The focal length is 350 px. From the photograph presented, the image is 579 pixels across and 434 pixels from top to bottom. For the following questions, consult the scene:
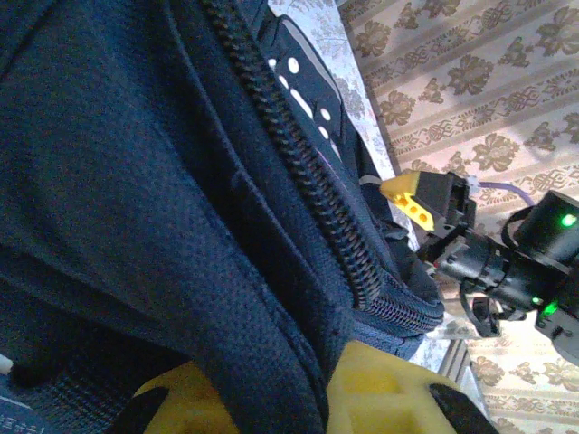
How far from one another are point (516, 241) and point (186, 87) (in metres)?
0.38

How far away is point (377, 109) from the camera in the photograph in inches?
27.91

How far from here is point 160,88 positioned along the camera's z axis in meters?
0.06

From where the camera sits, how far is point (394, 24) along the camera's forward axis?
0.65m

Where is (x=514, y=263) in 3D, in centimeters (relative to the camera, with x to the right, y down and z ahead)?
(22.1, 4.6, 34.9)

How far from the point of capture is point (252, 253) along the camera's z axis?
66mm

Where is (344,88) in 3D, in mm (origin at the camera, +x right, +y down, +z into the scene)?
(85, -213, 578)

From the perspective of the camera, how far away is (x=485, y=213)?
633 millimetres

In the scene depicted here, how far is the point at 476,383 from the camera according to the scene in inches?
27.91

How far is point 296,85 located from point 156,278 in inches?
12.44

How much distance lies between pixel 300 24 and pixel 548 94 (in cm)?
39.6

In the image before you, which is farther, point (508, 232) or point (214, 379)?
point (508, 232)

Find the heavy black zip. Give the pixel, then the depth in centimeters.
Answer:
[299, 172], 6.6 centimeters

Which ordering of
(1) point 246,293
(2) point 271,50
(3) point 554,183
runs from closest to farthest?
1. (1) point 246,293
2. (2) point 271,50
3. (3) point 554,183

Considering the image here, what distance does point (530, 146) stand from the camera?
568 mm

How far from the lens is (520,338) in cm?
65.4

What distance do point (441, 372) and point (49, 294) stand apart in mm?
658
